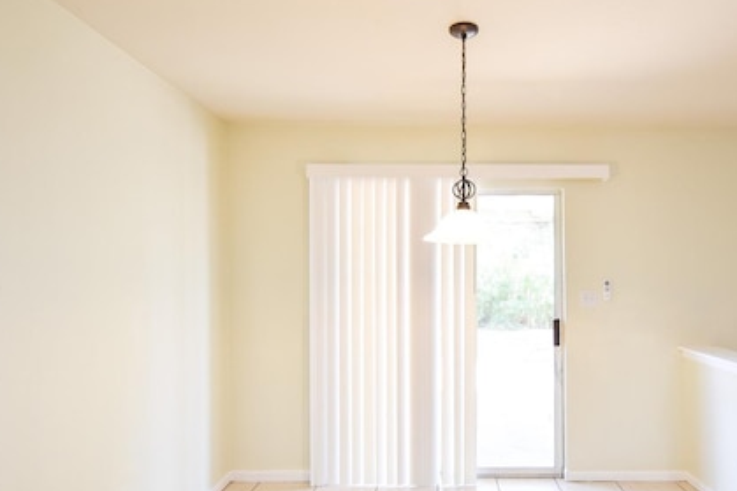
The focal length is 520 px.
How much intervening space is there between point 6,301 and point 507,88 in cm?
247

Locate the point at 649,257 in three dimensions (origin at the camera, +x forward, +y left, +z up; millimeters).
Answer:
(3456, -1995, -85)

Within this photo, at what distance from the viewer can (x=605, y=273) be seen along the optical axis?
11.4ft

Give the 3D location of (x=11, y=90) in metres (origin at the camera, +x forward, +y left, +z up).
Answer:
(2.02, 1.20, 0.52)

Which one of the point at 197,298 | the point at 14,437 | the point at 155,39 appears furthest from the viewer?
the point at 197,298

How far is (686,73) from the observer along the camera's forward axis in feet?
8.41

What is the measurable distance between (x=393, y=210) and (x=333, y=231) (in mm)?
438

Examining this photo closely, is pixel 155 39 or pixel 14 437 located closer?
pixel 14 437

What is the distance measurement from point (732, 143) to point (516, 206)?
1.58 meters

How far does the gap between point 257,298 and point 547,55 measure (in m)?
2.44

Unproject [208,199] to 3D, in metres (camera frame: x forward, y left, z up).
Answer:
(3.53, 0.99, 0.28)

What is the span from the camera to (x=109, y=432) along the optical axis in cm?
243

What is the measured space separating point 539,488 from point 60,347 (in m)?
2.89

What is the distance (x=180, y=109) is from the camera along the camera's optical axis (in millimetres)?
3211

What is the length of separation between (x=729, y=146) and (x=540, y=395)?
7.26ft

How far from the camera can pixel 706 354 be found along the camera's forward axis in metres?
3.05

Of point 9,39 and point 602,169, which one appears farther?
point 602,169

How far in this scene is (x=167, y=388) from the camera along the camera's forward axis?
9.65 ft

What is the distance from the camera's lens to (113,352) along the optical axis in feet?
8.18

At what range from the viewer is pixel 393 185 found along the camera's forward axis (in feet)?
11.9

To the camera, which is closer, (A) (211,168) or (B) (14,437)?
(B) (14,437)

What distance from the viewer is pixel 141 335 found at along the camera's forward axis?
2.72 metres

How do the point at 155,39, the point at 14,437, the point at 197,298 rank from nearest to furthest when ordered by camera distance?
the point at 14,437
the point at 155,39
the point at 197,298
